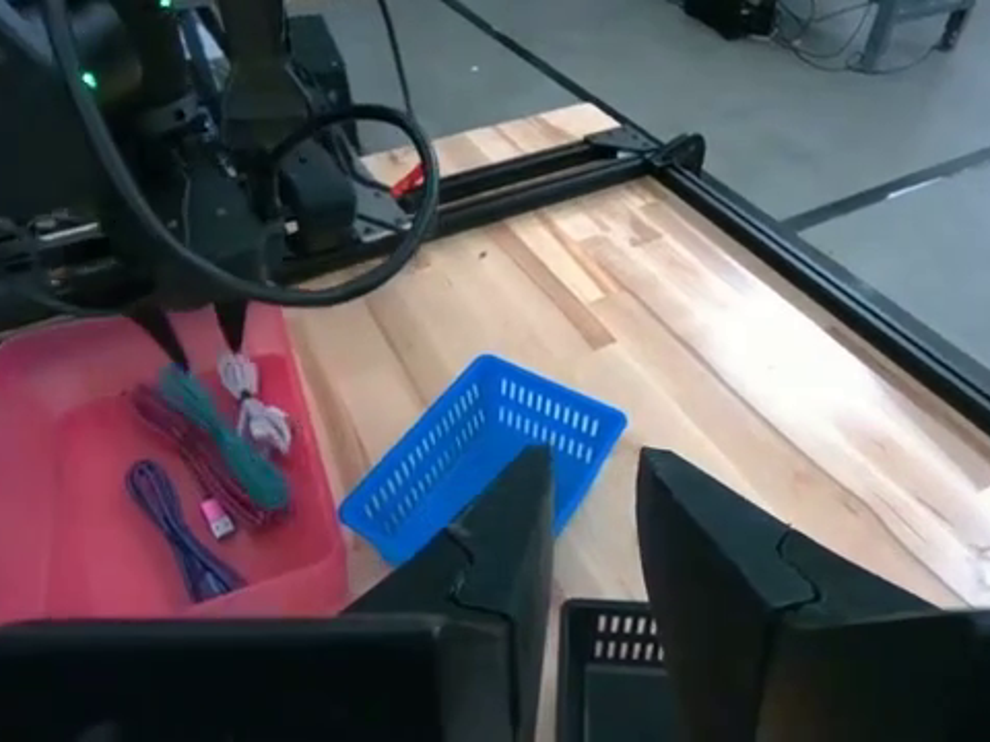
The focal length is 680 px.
### Need to align with the black basket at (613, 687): what's my horizontal and vertical correction?
Right by 2.7 cm, then down by 23.5 cm

### Need to align with the pink tray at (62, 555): what's my horizontal and vertical correction?
Left by 31.0 cm, then down by 20.0 cm

### how much further does the gripper need to advance to be level with the black basket
18.3 cm

### Along the approach vector, what's the offset from the TCP to the pink tray?
24.9 cm

